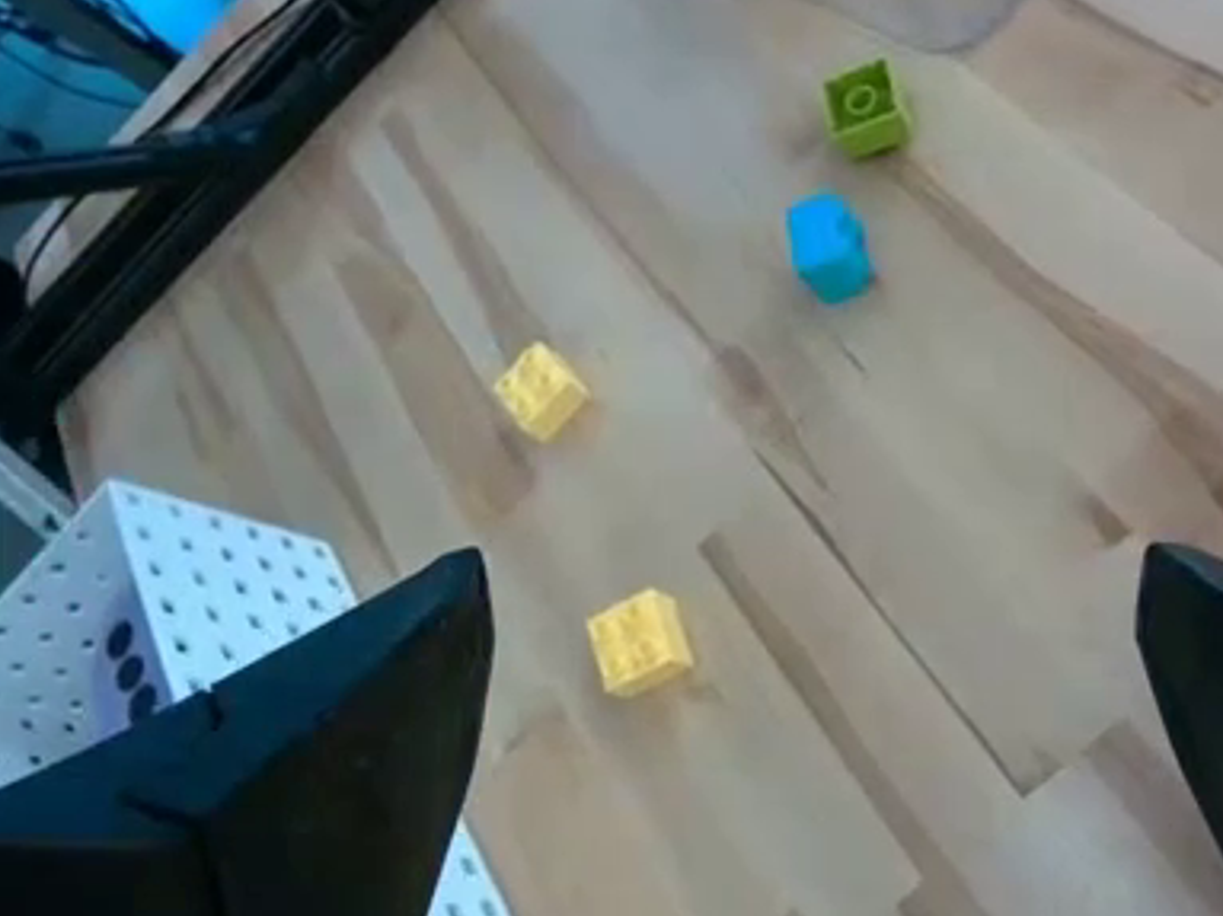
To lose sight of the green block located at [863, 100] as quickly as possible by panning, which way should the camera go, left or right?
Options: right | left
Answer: left
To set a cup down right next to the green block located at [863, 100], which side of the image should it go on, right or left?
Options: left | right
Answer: right
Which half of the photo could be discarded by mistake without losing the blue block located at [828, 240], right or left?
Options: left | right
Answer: left
